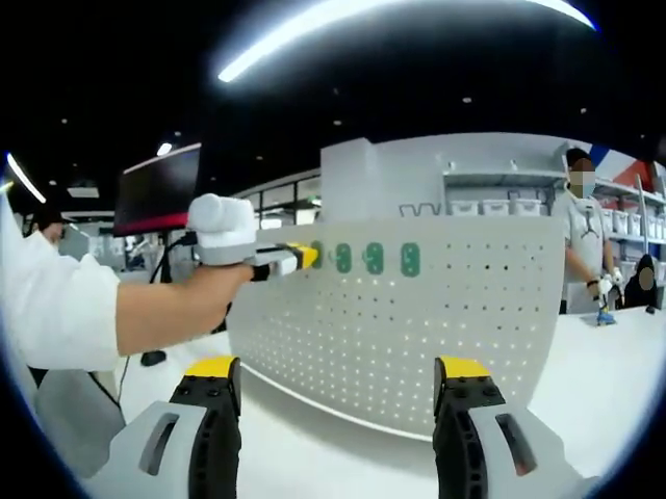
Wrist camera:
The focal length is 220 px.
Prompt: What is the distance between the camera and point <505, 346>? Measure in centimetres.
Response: 20.8

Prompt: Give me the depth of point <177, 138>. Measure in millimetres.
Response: 2211

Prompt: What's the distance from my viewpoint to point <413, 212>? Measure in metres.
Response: 2.587

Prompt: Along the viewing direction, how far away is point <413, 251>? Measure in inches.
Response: 10.9

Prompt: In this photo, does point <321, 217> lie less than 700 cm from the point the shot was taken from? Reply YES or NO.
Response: YES

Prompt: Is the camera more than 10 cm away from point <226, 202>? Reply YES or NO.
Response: YES

